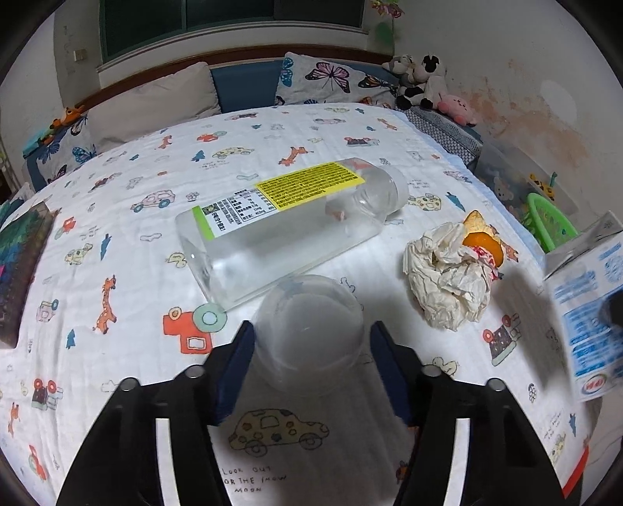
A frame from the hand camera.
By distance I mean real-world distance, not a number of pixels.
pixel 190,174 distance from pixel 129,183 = 3.7 inches
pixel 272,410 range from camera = 4.3 inches
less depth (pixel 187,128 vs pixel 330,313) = pixel 330,313
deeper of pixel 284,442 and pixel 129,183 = pixel 129,183
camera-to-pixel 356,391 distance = 4.6 inches
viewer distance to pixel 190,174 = 9.1 inches
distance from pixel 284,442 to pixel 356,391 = 1.9 inches
